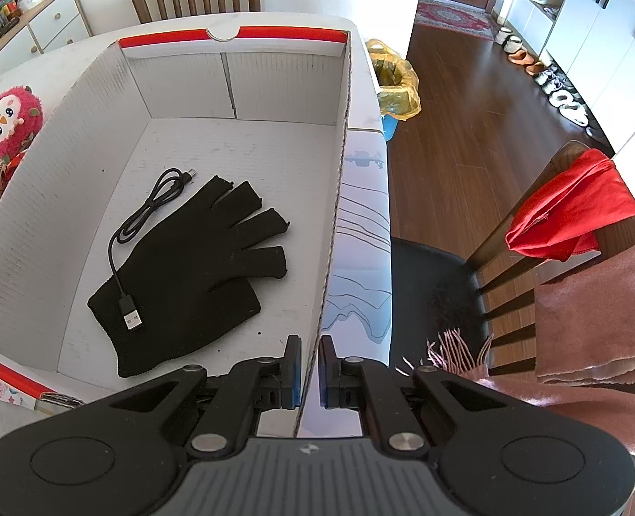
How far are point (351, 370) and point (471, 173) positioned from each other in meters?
1.334

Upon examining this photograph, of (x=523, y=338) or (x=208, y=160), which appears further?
(x=523, y=338)

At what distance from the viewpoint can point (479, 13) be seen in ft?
6.547

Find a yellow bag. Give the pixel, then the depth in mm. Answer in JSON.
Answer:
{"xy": [394, 81], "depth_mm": 1104}

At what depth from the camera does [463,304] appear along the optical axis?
0.563 m

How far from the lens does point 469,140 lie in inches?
51.21

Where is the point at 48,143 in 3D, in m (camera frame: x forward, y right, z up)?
(0.172, -0.192, 0.084)

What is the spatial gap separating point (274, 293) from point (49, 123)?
0.212 meters

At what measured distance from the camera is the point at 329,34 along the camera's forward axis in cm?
21.0

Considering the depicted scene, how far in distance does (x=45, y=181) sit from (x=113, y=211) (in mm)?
83

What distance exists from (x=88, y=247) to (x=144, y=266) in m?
0.065

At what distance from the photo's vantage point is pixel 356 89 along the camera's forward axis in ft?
0.601

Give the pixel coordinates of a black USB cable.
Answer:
(150,206)

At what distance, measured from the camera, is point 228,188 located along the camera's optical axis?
26.3 centimetres

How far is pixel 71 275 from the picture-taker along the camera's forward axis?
217 mm

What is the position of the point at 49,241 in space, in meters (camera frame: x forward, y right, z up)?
(0.189, -0.198, 0.013)

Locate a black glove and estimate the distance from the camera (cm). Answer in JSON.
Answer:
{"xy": [204, 269], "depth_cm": 23.0}

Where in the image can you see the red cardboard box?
[330, 213]

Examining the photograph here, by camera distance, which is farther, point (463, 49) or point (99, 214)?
point (463, 49)

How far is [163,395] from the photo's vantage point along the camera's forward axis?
0.069 meters
